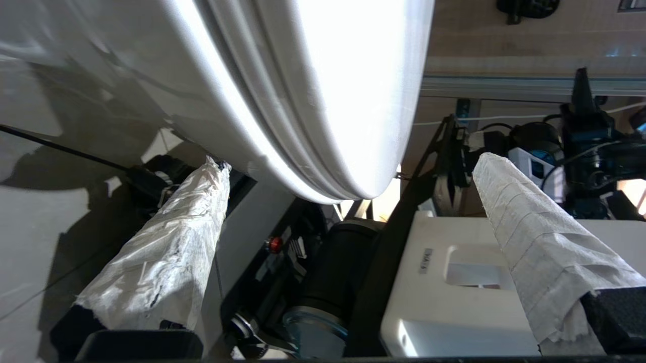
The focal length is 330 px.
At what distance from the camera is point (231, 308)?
475 mm

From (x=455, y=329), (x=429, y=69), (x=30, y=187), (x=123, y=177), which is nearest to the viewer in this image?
(x=455, y=329)

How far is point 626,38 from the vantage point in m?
1.295

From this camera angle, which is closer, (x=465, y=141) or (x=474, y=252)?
(x=474, y=252)

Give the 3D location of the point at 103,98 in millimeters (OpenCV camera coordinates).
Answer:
(-322, -130, 480)

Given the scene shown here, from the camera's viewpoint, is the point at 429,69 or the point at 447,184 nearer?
the point at 447,184

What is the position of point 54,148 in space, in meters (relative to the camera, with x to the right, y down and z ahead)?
(-0.379, -0.053, 0.461)

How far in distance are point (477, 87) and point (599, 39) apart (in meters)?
0.645

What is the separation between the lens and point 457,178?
0.655 meters

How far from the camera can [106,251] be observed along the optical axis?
1.852ft

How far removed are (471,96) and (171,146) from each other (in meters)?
1.072

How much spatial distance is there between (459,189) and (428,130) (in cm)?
70.8

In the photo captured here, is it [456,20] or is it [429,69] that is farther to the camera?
[456,20]

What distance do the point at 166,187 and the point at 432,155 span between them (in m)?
0.449

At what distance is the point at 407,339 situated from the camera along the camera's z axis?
0.377m

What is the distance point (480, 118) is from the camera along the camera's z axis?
125.7 cm

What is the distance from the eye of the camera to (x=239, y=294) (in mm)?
486

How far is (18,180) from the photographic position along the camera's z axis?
0.432 metres

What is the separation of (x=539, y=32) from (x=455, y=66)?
23.19 inches

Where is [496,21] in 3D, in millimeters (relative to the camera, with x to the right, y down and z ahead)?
(809, -763, 1509)

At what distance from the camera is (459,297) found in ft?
1.179

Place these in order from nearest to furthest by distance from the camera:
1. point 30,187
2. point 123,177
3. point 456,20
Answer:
point 30,187 → point 123,177 → point 456,20

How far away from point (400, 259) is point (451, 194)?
0.259 meters
